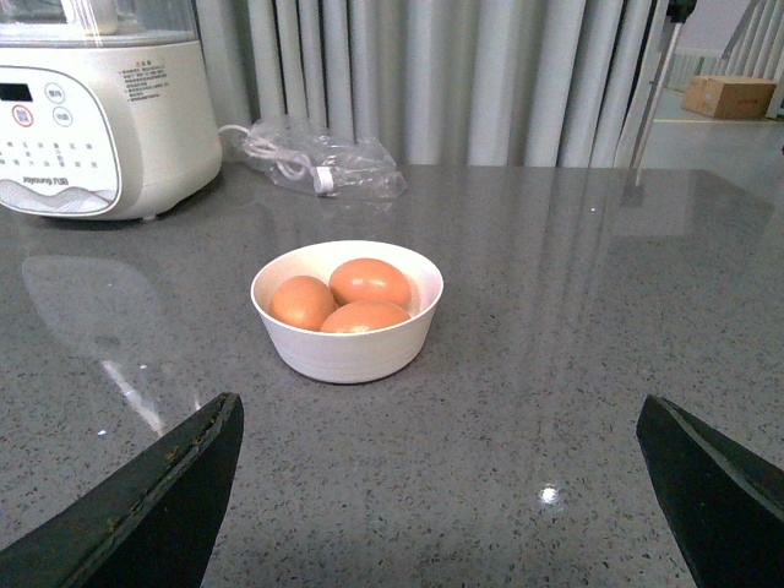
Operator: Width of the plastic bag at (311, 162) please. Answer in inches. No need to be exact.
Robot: About 3 inches.
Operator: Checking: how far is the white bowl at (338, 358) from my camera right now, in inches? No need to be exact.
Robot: Around 11 inches.
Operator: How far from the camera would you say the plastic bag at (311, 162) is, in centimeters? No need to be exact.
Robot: 59 centimeters or so.
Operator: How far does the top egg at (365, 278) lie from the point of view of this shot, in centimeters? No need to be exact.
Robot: 32 centimeters or so.
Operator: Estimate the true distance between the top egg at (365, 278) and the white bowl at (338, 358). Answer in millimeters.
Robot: Somewhere around 73 millimeters.
